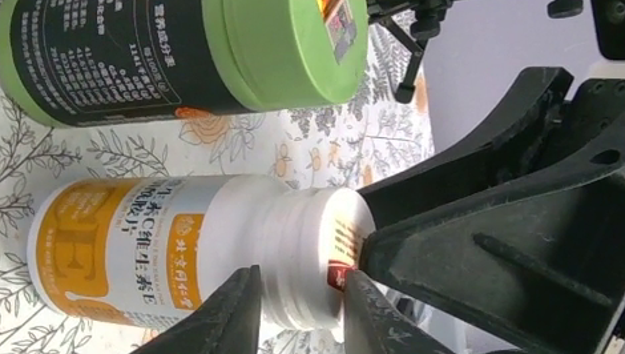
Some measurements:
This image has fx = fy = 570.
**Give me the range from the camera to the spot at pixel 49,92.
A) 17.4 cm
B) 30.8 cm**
A

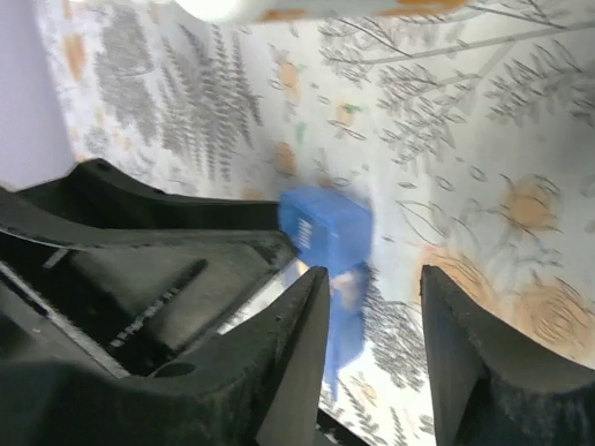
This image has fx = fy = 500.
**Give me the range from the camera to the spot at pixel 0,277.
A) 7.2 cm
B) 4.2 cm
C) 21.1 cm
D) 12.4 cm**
C

